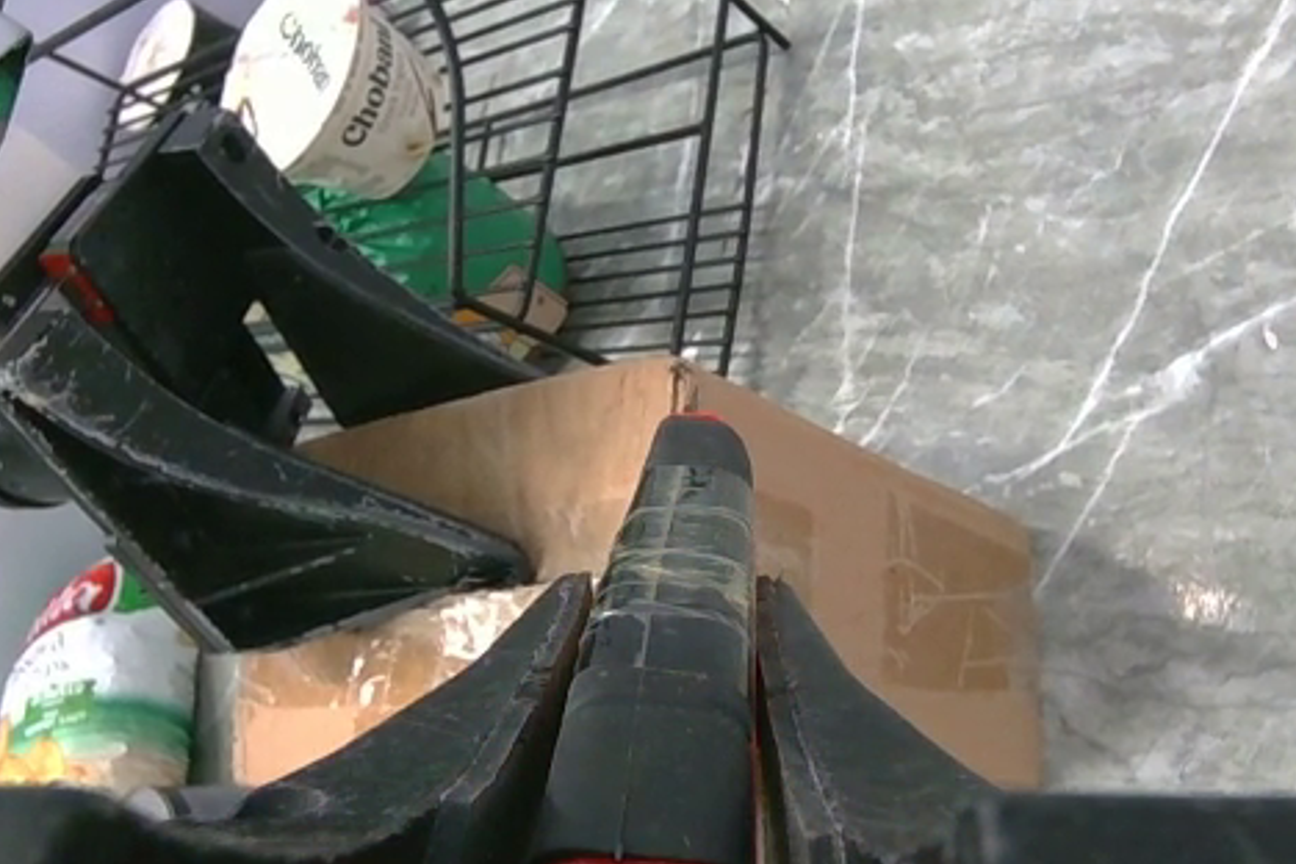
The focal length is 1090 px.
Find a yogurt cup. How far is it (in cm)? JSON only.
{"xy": [336, 95], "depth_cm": 41.8}
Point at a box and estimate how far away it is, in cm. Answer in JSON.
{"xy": [906, 571], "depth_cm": 33.4}
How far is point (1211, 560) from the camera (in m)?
0.37
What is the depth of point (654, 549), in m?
0.13
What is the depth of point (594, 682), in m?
0.11
